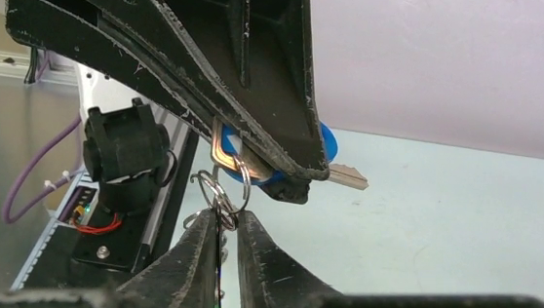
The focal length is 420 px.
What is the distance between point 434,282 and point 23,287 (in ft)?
1.534

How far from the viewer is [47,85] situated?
70.5 cm

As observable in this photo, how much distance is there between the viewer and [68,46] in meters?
0.145

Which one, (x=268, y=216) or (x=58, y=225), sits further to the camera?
(x=268, y=216)

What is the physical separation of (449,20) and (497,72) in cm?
12.9

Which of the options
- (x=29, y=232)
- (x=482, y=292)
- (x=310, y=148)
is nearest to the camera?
(x=310, y=148)

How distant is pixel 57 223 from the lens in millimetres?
485

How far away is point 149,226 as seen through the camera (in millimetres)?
498

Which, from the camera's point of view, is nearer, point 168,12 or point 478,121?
point 168,12

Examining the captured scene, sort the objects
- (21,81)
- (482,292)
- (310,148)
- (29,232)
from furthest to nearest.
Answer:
(21,81)
(482,292)
(29,232)
(310,148)

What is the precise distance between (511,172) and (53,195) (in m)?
0.689

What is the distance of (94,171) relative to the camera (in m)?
0.421

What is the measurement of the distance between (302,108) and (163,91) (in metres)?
0.049

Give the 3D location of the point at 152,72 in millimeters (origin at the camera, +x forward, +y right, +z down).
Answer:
(136, -40, -27)

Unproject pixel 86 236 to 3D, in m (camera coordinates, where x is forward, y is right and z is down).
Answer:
(0.469, -0.217, 0.097)

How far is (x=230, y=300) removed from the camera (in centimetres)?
45.0

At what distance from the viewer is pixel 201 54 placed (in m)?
0.124

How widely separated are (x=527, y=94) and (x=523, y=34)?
112mm

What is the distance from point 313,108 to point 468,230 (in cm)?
53.2

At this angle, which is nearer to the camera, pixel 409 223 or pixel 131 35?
pixel 131 35

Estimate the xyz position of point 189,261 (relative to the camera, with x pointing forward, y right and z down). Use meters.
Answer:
(0.092, -0.019, 0.024)

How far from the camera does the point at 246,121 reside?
12.0 cm

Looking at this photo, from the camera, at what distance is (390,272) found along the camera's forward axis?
514mm
